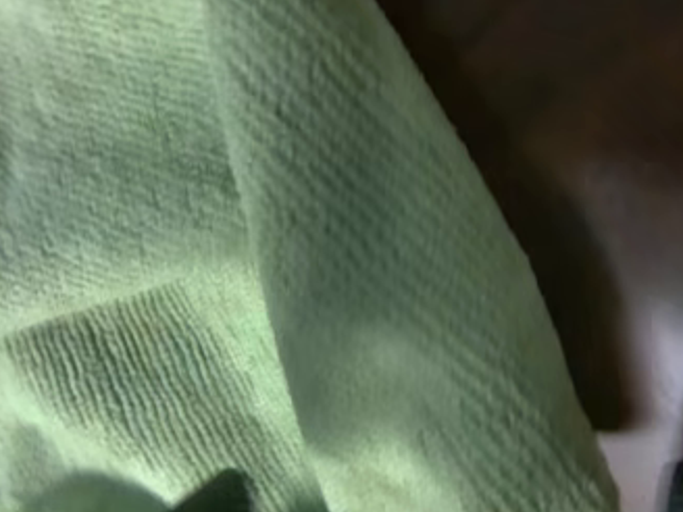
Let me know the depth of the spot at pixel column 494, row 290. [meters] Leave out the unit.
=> 0.089
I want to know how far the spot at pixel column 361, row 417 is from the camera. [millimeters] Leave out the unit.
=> 100
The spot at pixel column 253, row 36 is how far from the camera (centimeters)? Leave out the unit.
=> 9.2
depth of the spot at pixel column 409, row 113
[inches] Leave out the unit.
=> 3.6
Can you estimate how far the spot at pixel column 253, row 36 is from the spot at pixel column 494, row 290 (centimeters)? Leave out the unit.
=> 4.7
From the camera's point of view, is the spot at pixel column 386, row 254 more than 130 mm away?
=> no
